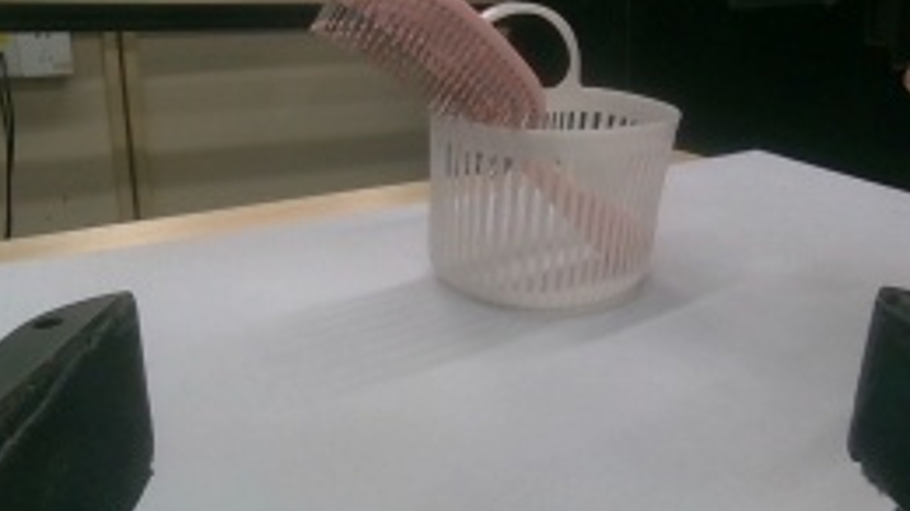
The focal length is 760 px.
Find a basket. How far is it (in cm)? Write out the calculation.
Location: (544, 194)
Endpoints: (431, 137), (664, 186)
Size in the image = √((664 - 431)² + (186 - 137)²) = 238 px
Physical size ≈ 12.0 cm
Distance from the camera = focal length × physical size / size in the image = 760 × 12.0 / 238 = 38.3 cm
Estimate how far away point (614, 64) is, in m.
1.419
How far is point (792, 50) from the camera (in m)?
1.080
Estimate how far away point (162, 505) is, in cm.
24.4
